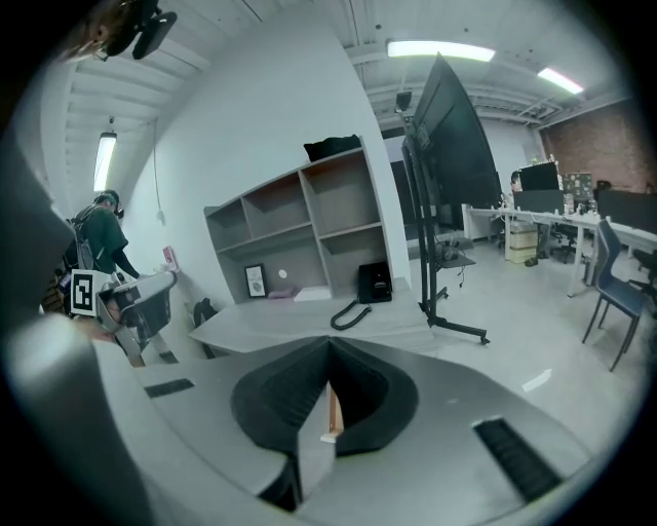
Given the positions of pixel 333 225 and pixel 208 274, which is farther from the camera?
pixel 208 274

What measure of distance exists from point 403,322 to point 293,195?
2.306 ft

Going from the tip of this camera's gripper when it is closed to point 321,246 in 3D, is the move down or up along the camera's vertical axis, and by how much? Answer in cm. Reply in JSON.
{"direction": "up", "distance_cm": 9.9}

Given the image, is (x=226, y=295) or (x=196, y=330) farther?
(x=226, y=295)

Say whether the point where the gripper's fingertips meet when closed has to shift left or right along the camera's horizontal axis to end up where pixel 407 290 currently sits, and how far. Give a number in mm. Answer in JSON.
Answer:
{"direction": "right", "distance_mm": 317}

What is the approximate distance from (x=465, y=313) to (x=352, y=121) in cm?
177.5

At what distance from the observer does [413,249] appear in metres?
2.979

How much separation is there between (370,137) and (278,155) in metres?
0.442

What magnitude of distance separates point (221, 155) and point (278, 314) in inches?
38.91

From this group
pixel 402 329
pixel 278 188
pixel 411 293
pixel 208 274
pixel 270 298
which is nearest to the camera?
pixel 402 329

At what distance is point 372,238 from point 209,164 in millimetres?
1104

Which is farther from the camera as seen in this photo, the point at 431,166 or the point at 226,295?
the point at 226,295

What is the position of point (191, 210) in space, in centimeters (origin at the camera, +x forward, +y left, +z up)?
(89.9, 103.6, 35.5)

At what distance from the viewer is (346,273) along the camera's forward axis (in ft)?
2.484

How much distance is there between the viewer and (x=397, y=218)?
0.622m

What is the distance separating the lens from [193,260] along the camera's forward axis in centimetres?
103.6

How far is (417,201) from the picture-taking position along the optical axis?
1074 mm

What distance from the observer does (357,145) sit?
51.3cm

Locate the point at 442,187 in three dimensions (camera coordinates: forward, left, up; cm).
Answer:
(77.0, -69.9, 42.9)

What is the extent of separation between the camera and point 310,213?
586 millimetres

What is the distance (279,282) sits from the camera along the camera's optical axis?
2.877 ft

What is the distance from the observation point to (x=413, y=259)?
2862 millimetres

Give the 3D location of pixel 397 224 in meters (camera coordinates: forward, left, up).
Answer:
(0.629, -0.299, 0.143)

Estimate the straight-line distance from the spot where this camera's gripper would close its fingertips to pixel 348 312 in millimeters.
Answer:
459

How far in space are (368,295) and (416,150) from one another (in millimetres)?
961

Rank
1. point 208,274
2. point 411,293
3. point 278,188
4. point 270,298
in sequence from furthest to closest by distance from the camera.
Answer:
point 208,274 > point 270,298 > point 278,188 > point 411,293

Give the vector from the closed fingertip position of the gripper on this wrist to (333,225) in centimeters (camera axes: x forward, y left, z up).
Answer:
(59.8, -2.5, 20.1)
